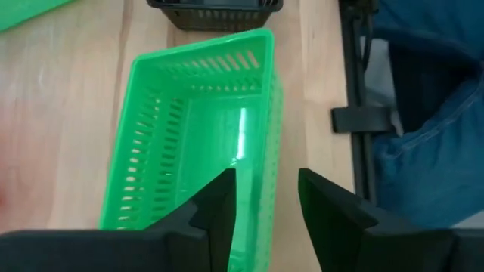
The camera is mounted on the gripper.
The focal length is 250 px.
Input: Under 62 millimetres from my fingertips to the green basket near 202,115? Reply YES or NO.
Output: NO
